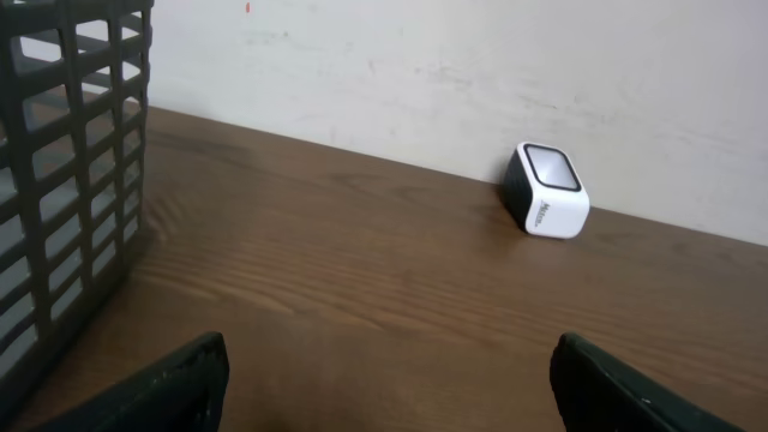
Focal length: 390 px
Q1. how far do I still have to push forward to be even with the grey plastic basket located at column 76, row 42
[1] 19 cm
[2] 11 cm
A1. [2]

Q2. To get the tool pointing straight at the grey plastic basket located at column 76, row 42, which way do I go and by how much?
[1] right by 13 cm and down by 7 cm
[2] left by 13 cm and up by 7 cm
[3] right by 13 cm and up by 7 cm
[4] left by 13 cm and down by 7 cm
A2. [2]

